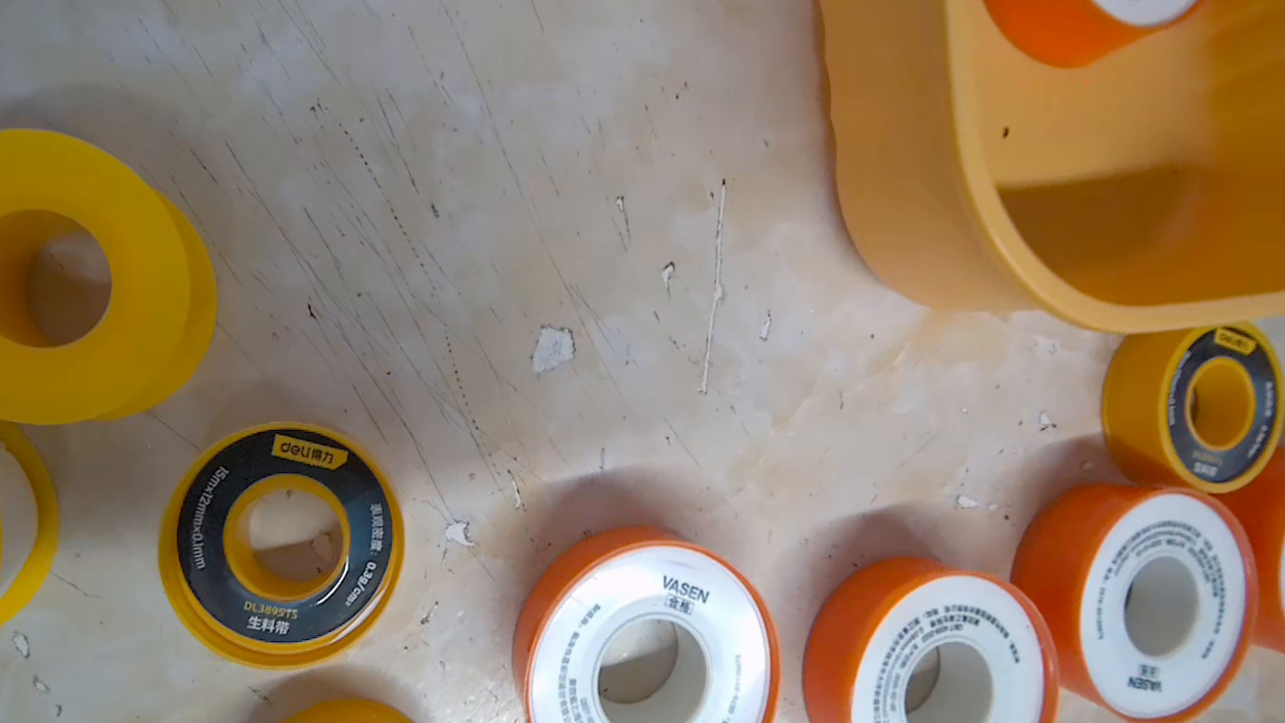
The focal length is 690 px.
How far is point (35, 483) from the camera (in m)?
0.165
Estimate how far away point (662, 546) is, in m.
0.177
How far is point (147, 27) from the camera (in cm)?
16.6
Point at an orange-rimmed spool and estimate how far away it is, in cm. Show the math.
Location: (637, 595)
Edges: (523, 700), (777, 647)
Apparent size = √((777 − 523)² + (700 − 647)²) = 259 px
True size ≈ 6.9 cm
Distance = focal length × true size ÷ apparent size = 690 × 6.9 ÷ 259 = 18.4 cm
